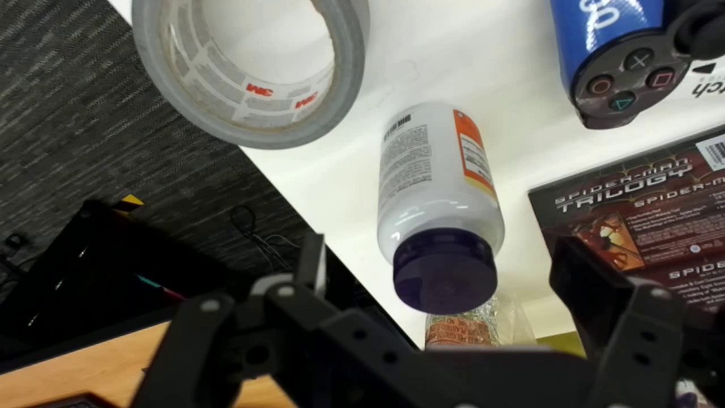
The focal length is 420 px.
In the picture, would the purple cap seen at x=444, y=267 be moved right or left to get to the Spider-Man case seen at x=640, y=207? Format: JSON
=> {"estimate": "right"}
is the container seen at x=439, y=211 left or right of the Spider-Man case seen at x=640, y=207 in this picture? Format: JSON
=> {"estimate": "left"}
In terms of width, is the purple cap seen at x=444, y=267 larger than 2 centimetres? Format: JSON
=> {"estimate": true}
